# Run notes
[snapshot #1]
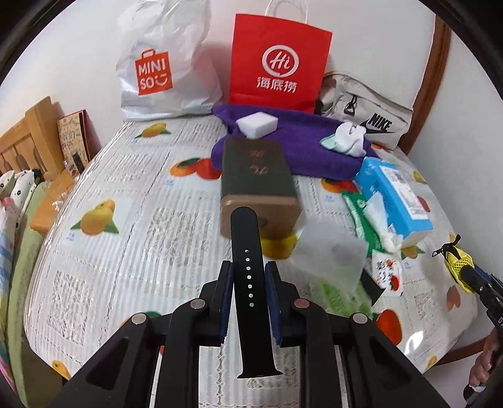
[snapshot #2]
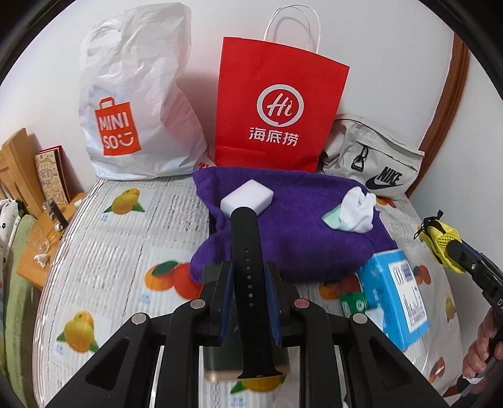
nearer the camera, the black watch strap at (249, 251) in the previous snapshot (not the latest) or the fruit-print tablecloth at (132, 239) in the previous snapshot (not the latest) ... The black watch strap
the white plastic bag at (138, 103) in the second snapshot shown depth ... 207 mm
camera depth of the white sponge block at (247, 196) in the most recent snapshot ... 307 mm
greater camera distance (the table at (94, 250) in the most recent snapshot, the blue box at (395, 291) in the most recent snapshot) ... The table
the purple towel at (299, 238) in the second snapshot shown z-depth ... 309 mm
